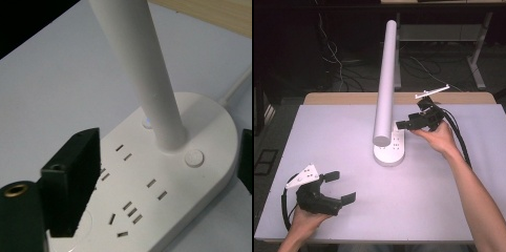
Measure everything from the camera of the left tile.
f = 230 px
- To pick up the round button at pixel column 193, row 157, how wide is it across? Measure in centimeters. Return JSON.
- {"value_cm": 1.4}
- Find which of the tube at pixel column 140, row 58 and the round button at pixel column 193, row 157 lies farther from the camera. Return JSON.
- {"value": "round button"}
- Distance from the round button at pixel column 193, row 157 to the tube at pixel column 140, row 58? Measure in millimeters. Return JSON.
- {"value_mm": 93}
